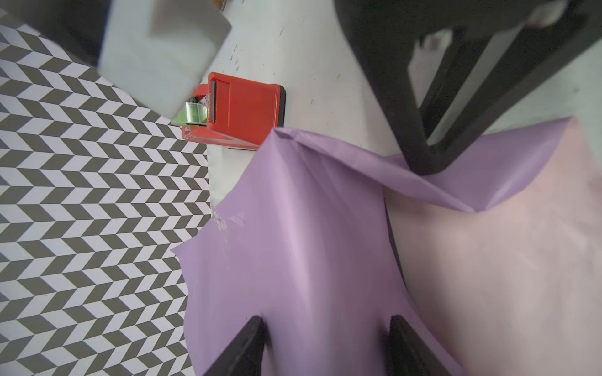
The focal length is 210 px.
(1) Say the move that gets the fingers lined up with the lilac sheet located at [289, 256]. Report lengths in millimeters. Roughly is fine. Reply in plain English.
Solution: The in-plane displacement between the gripper axis and the lilac sheet located at [289, 256] amounts to 9 millimeters to the left and 36 millimeters up.
(2) Find the distance between the lilac sheet located at [289, 256] and the camera. Report lengths in millimeters. Roughly is fine. Reply in plain English.
Solution: From the lens, the lilac sheet located at [289, 256] is about 76 millimeters away.
